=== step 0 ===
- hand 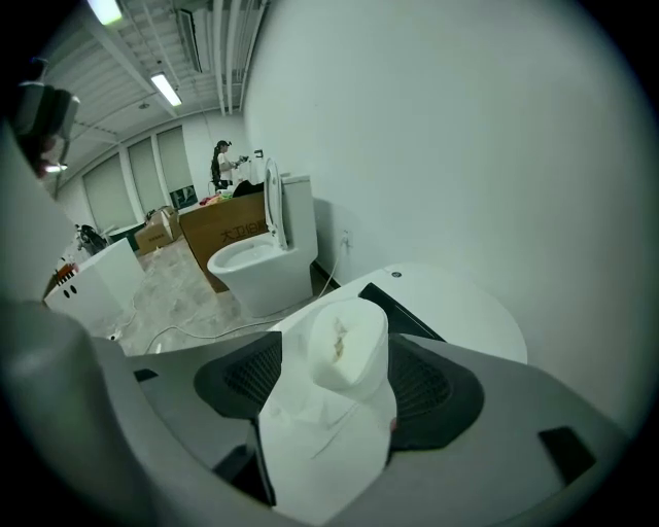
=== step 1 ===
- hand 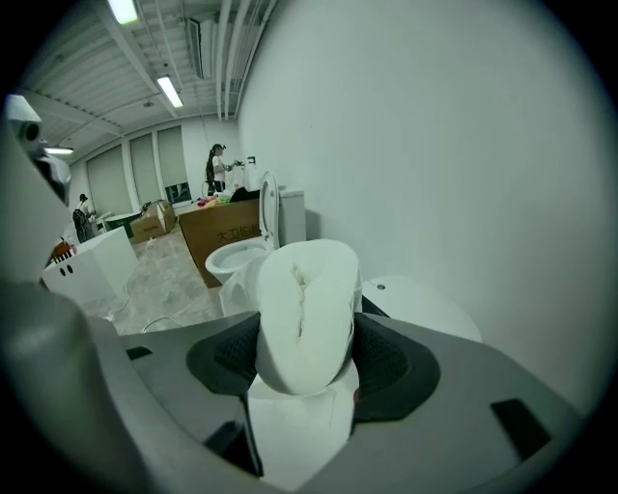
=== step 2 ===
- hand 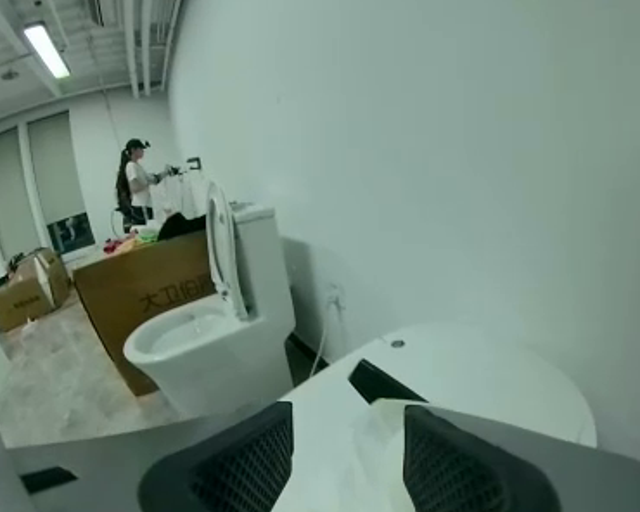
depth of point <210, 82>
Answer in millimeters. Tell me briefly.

1410 millimetres from the camera.

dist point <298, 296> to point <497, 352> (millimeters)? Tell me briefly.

They're about 807 millimetres apart.

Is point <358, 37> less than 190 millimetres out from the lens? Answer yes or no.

No.

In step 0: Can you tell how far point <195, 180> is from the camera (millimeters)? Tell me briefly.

It's roughly 2980 millimetres from the lens.

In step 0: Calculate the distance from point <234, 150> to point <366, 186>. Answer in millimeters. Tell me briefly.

They're about 4328 millimetres apart.

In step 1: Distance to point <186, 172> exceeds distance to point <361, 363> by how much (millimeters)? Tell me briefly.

Estimated 3028 millimetres.

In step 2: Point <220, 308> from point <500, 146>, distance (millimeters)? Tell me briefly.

Just about 1005 millimetres.

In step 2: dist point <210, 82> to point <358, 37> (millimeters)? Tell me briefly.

Best guess: 1340 millimetres.

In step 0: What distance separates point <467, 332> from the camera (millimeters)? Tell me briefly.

The depth is 194 millimetres.

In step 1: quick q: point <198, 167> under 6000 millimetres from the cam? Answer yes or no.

Yes.

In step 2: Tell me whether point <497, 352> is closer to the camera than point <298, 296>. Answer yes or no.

Yes.

